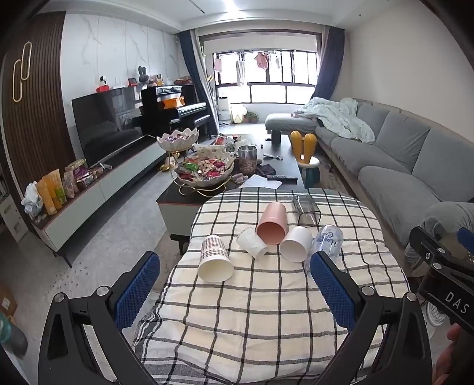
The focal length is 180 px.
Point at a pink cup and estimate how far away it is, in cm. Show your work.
Position in the image: (272, 229)
Opposite edges: (261, 217), (287, 230)
Size in pixels = sqrt((287 - 261)^2 + (230 - 217)^2) = 29 px
Actual size ≈ 7.1 cm
Distance from the camera = focal length * actual size / size in pixels = 180 * 7.1 / 29 = 44.1 cm
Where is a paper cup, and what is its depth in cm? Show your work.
Position in the image: (249, 241)
Opposite edges: (241, 231), (261, 256)
Size in pixels = sqrt((261 - 241)^2 + (256 - 231)^2) = 32 px
Actual size ≈ 7.3 cm
Distance from the camera = focal length * actual size / size in pixels = 180 * 7.3 / 32 = 41.1 cm
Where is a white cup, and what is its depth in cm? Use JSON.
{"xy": [295, 246], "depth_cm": 37.0}
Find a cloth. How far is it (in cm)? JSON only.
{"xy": [265, 324], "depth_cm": 27.6}
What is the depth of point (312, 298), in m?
0.31
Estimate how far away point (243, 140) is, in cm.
120.2
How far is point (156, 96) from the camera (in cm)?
196.8
